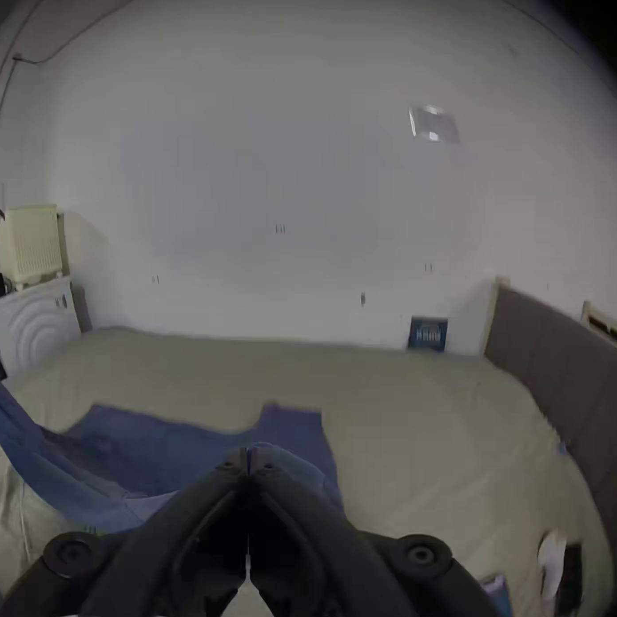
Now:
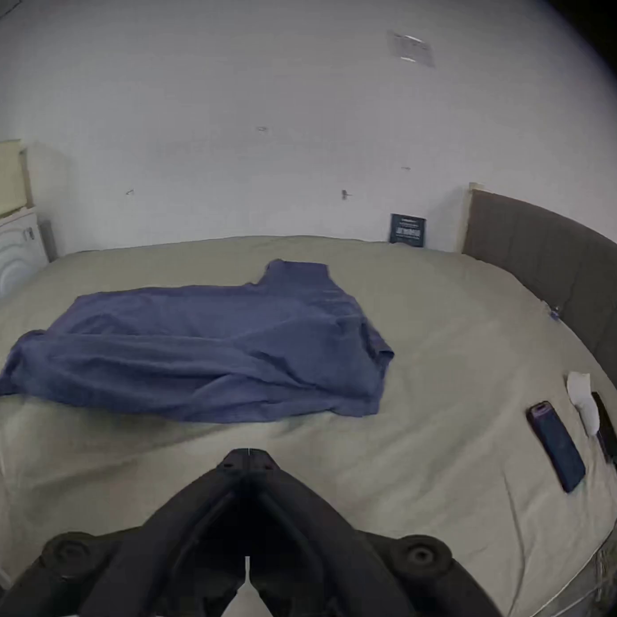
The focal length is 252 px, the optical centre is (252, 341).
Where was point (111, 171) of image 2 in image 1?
[140, 255]
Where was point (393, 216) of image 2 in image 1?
[413, 320]
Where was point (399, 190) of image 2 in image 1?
[420, 291]
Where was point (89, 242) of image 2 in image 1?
[118, 317]
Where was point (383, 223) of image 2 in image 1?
[402, 326]
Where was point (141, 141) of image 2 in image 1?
[167, 230]
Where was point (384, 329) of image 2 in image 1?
[351, 501]
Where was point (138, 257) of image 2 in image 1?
[157, 355]
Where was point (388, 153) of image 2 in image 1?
[411, 251]
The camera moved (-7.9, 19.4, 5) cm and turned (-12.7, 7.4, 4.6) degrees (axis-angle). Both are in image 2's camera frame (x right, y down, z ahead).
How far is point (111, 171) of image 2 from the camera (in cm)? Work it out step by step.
Match in image 1: (140, 255)
Lens distortion: too large to triangulate
Estimated depth: about 92.2 cm
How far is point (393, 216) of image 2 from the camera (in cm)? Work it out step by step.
Match in image 1: (413, 320)
Lens distortion: too large to triangulate
Estimated depth: about 90.5 cm
